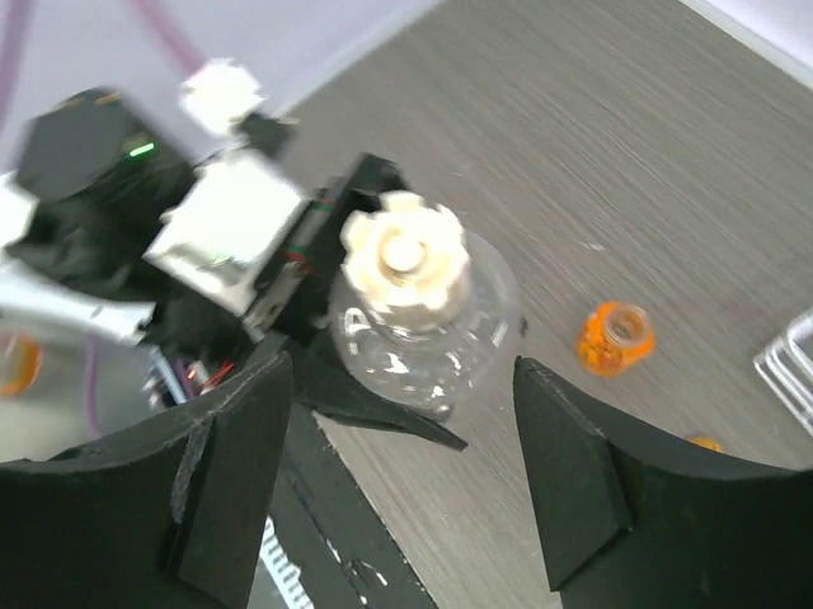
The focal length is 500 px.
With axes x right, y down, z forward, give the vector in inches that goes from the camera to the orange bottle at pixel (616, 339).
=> (7.2, 1.2, 17.1)
